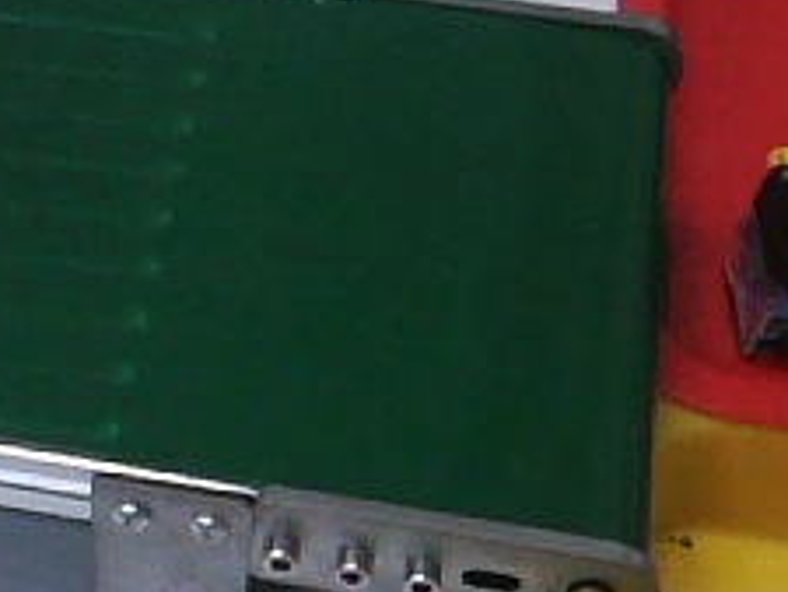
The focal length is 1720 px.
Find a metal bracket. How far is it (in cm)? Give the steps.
Position in the image: (169, 537)
Edge pixels: (96, 567), (246, 579)
Size in the image = √((246 - 96)² + (579 - 567)²) = 150 px
Actual size ≈ 3.3 cm
Distance from the camera = focal length · actual size / size in the image = 1720 · 3.3 / 150 = 37.8 cm
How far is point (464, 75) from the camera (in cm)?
40.6
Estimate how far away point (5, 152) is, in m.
0.387
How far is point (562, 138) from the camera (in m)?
0.396
